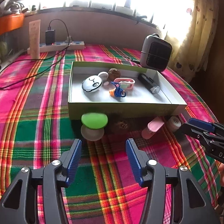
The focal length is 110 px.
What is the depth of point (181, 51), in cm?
57.8
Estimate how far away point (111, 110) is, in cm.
15.9
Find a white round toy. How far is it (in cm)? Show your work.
Position in the image: (92, 83)
Edges: (83, 89), (101, 78)
Size in the image = √((101 - 83)² + (89 - 78)²) = 21 px
Physical size ≈ 4.2 cm
Depth = focal length · physical size / size in the image = 110 · 4.2 / 21 = 22.0 cm
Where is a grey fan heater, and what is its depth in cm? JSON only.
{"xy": [155, 52], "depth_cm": 31.4}
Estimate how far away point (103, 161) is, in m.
0.130
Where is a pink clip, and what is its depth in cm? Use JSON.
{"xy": [153, 128], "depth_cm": 14.9}
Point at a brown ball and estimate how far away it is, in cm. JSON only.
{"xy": [114, 73], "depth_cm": 23.8}
